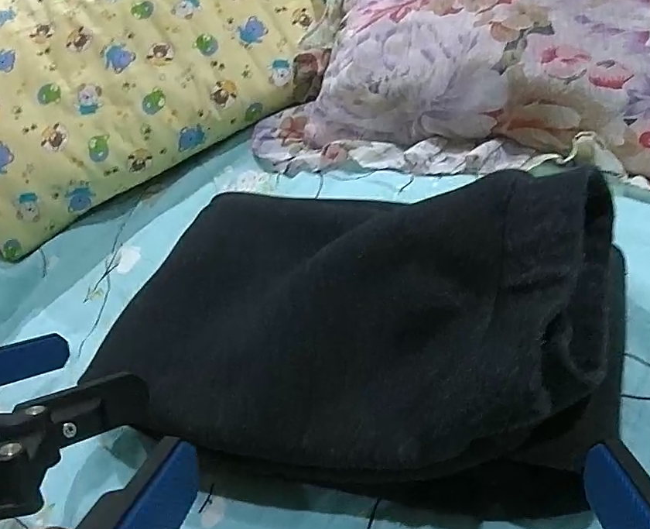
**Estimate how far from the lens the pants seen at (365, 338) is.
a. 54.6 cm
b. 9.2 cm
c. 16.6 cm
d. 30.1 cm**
c.

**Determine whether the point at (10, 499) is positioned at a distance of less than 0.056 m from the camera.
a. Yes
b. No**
b.

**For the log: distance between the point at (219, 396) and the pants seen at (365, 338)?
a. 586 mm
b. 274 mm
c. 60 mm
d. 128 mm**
c.

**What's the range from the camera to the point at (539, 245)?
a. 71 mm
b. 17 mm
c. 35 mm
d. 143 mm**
d.

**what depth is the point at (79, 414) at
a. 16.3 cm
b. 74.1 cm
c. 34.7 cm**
a.

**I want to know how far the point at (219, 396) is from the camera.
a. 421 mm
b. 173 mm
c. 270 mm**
b.

